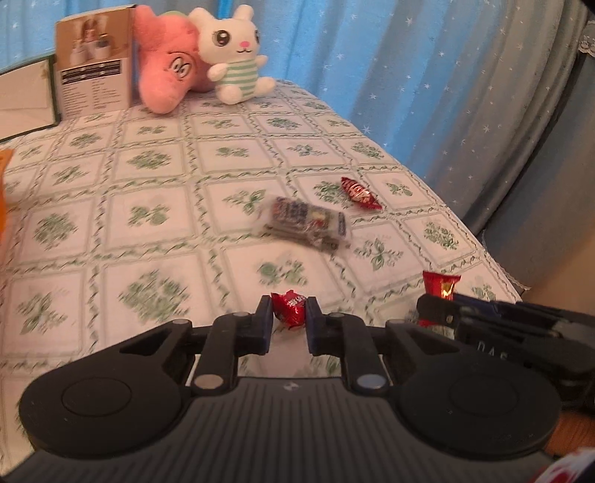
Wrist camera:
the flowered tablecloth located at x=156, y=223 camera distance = 22.5 cm
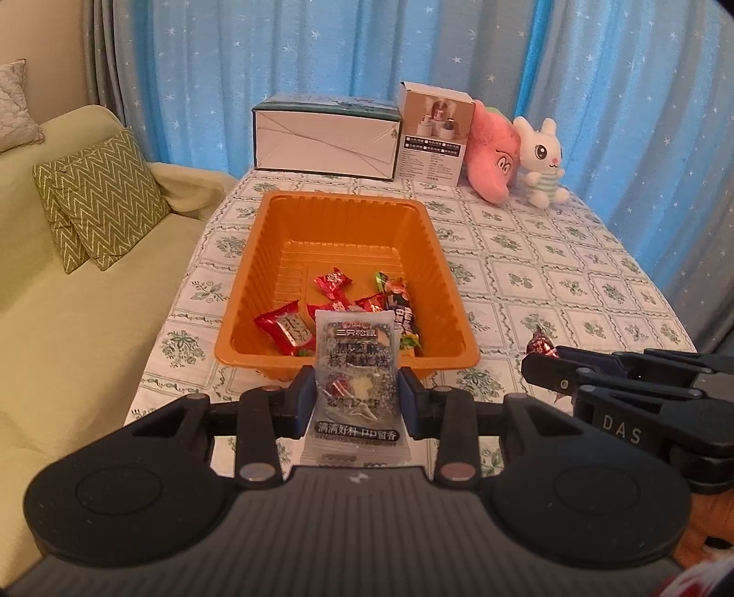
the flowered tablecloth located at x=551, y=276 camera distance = 46.9 cm
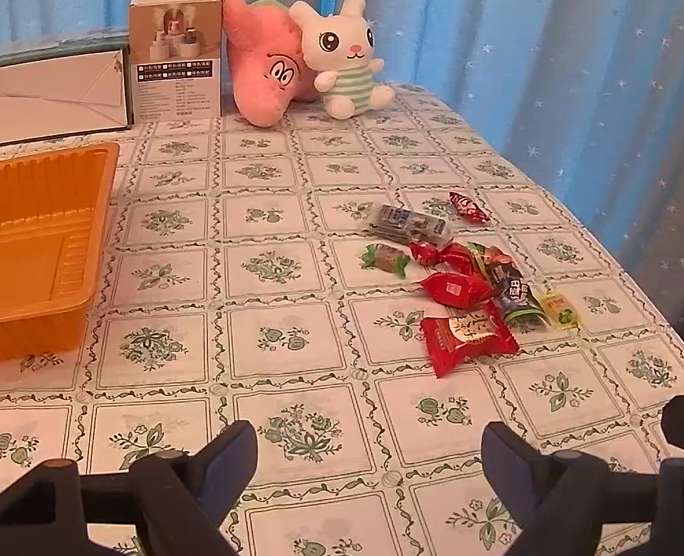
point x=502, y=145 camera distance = 106.9 cm
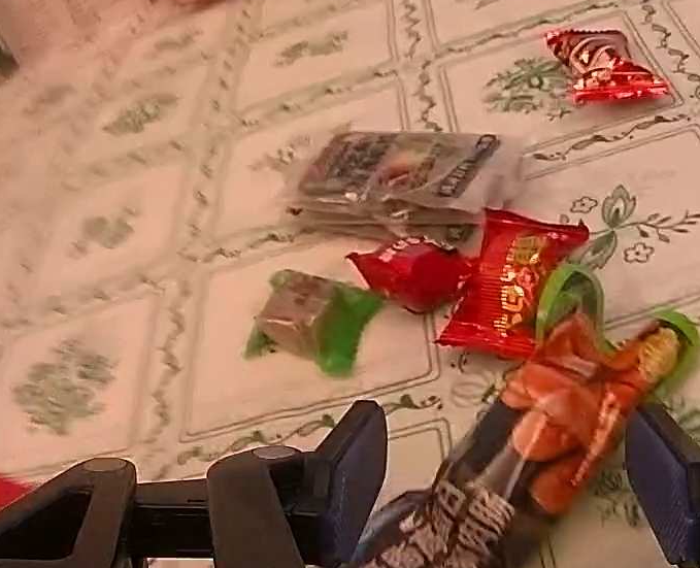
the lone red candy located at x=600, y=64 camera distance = 25.9 cm
